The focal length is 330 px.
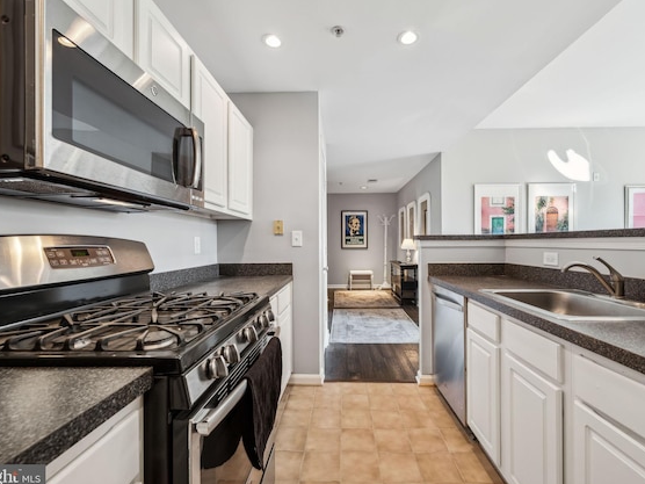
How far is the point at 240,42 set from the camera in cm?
200

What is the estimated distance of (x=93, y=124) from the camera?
0.92m

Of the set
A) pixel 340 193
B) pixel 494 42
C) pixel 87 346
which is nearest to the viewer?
pixel 87 346

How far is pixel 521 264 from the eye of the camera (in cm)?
228

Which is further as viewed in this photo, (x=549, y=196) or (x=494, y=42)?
(x=549, y=196)

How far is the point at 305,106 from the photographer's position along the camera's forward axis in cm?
262

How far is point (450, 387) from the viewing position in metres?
2.09

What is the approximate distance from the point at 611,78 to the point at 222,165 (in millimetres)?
3579

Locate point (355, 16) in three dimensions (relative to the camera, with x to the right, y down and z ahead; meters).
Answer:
(0.18, -1.22, 1.76)

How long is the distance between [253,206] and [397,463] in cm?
196

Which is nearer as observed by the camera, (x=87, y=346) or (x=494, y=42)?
(x=87, y=346)

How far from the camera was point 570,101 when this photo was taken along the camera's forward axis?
136 inches

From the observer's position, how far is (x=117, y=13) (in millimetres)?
1086

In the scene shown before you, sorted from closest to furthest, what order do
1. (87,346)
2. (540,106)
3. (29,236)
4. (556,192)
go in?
(87,346) < (29,236) < (540,106) < (556,192)

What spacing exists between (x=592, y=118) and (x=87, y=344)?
5391 millimetres

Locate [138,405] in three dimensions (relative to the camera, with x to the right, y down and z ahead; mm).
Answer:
(-380, 340, 692)

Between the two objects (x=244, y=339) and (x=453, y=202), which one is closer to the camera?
(x=244, y=339)

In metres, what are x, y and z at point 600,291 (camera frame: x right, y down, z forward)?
(1.37, 0.25, 1.55)

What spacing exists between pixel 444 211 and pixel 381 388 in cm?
277

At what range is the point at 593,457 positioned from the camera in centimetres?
89

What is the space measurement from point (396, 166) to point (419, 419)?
166 inches

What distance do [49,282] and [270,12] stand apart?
1612 millimetres

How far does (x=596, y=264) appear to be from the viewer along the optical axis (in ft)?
5.24
